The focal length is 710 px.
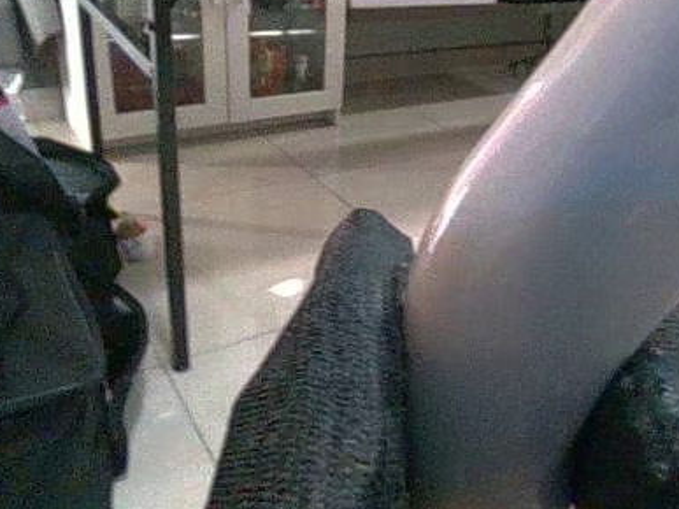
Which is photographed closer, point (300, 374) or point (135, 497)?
point (300, 374)

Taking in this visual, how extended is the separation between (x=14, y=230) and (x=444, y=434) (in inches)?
41.77

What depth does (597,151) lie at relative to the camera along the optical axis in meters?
0.056

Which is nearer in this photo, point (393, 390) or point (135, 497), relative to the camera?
point (393, 390)

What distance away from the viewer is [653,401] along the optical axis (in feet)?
0.197

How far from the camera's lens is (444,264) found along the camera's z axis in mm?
66

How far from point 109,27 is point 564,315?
3.823 feet

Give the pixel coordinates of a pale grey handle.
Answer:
[671, 185]

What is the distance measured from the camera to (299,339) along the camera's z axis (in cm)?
6.4

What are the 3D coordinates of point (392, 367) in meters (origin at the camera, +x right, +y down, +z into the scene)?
(0.005, 0.010, 0.061)

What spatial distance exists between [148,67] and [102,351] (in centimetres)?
37.5

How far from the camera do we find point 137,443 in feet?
3.277

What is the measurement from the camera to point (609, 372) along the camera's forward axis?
0.064 metres

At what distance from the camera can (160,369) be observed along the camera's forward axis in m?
1.118

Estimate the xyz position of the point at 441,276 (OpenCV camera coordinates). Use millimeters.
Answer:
(10, 2, 66)

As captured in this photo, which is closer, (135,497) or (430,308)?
(430,308)

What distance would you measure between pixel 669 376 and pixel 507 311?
15 mm

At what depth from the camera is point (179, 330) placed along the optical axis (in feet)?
3.580
